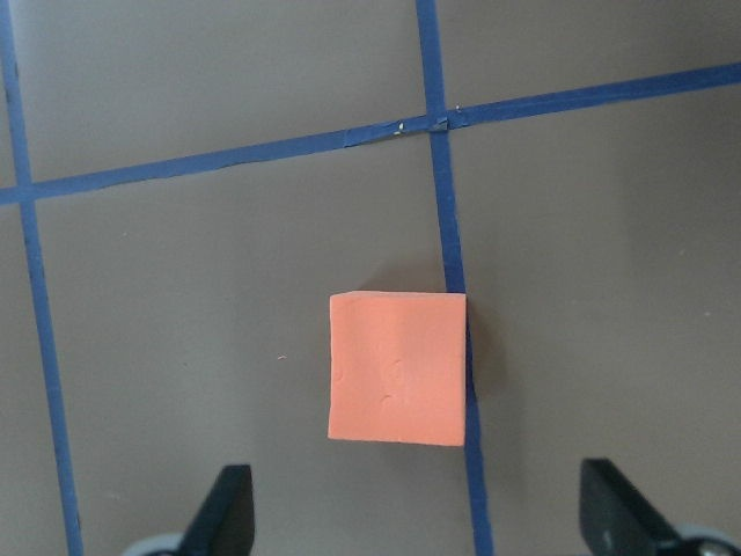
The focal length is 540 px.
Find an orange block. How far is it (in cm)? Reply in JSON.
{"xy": [397, 342], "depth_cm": 22.5}
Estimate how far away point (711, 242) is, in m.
0.261
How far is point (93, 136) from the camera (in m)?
0.306
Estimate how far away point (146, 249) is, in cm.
30.4
